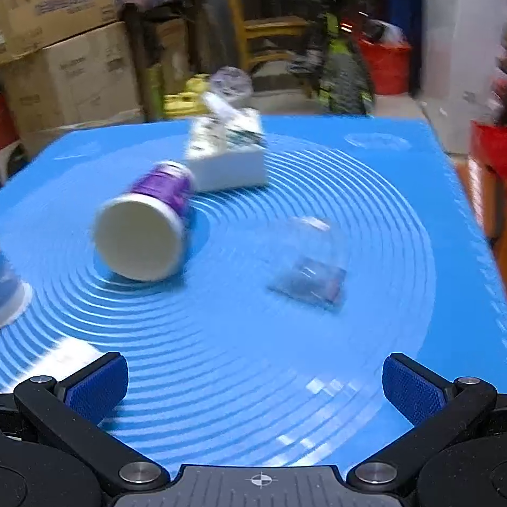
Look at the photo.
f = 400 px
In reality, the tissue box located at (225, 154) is 9.0 cm wide.
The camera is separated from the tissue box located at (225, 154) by 42.8 cm.
